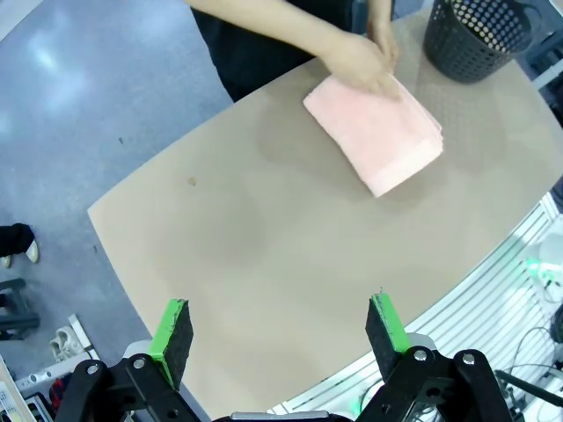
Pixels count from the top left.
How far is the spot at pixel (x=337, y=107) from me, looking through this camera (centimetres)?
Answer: 61.3 centimetres.
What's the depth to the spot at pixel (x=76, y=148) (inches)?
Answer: 64.7 inches.
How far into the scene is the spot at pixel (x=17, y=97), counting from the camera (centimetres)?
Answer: 172.9 centimetres.
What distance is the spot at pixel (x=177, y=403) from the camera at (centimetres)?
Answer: 7.9 centimetres.
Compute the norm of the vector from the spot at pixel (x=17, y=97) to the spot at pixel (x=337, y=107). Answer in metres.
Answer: 2.525 metres.
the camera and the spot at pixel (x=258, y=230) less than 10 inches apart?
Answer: No.
